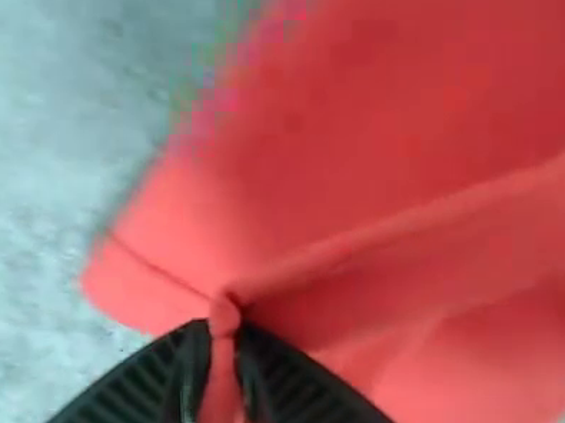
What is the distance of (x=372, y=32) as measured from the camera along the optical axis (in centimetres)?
15.3

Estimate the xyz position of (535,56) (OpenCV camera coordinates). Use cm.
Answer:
(5.7, -3.5, 14.9)

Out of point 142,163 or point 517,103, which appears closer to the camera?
point 517,103

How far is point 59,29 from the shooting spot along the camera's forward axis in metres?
0.171

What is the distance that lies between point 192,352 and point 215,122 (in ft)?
0.241

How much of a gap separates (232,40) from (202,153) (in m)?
0.030

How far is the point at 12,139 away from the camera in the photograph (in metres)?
0.181

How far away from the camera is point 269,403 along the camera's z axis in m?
0.104

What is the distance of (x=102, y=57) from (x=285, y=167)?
58 millimetres

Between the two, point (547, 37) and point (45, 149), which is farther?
point (45, 149)

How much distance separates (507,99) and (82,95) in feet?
0.358

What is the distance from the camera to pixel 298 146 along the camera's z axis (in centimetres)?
16.2

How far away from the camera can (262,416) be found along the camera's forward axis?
0.104 meters

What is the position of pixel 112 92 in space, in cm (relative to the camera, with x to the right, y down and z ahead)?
(-4.6, -3.2, 17.4)

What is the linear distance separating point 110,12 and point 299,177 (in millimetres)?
66

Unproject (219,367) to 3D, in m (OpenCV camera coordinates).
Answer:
(-0.012, 0.030, 0.122)

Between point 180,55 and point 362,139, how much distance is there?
0.174ft

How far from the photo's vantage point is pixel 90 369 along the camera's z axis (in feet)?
0.646

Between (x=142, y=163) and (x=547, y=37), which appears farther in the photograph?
(x=142, y=163)

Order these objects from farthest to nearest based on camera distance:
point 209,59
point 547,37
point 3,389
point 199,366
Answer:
1. point 3,389
2. point 209,59
3. point 547,37
4. point 199,366

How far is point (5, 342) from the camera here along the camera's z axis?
7.77 inches

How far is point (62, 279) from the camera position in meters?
0.190

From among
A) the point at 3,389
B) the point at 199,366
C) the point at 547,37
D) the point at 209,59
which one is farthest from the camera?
the point at 3,389
